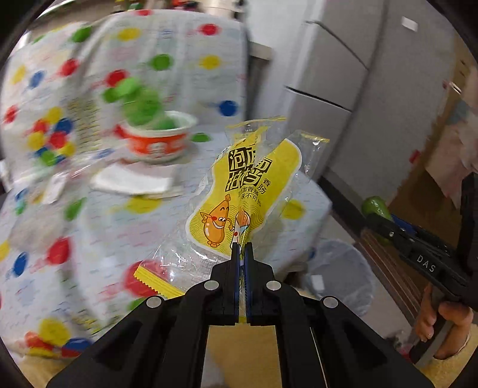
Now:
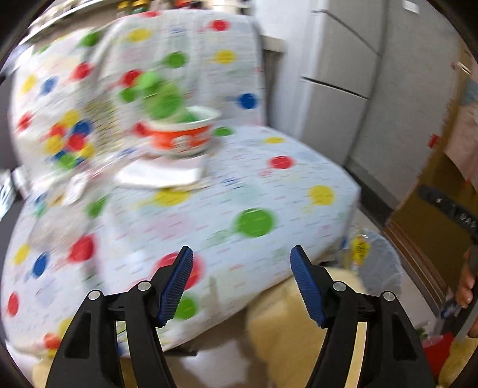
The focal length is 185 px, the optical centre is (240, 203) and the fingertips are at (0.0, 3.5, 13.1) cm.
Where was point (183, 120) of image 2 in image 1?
[160, 127]
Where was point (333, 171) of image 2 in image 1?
[306, 185]
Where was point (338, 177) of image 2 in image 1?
[310, 191]
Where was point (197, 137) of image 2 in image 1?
[172, 144]
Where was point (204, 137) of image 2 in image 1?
[180, 144]
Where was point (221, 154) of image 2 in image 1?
[195, 162]
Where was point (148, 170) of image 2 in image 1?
[123, 176]
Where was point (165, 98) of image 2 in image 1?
[144, 102]
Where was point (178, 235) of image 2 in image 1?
[148, 243]
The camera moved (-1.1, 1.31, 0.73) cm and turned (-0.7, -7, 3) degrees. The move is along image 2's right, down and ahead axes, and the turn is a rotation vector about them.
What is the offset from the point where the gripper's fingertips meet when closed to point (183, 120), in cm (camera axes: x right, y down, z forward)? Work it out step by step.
Same point in image 1: (160, 127)
Lens distortion: too large to triangulate
Depth: about 26.5 cm
Right of the camera: about -9.1 cm
Down from the camera: about -13.4 cm
From the fingertips = (right, down, depth) - fingertips = (-9.1, -13.4, 26.5) - (0.0, 3.5, 13.1) = (-9.1, -16.9, 13.4) cm
Between the fingers? no
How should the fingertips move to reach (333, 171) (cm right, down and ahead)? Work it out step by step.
Same point in image 1: (306, 185)
Lens distortion: too large to triangulate
Depth: about 31.0 cm
Right of the camera: about 17.5 cm
Down from the camera: about -5.9 cm
From the fingertips = (right, down, depth) - fingertips = (17.5, -5.9, 31.0) - (0.0, 3.5, 13.1) = (17.5, -9.4, 17.9) cm
Between the fingers? no
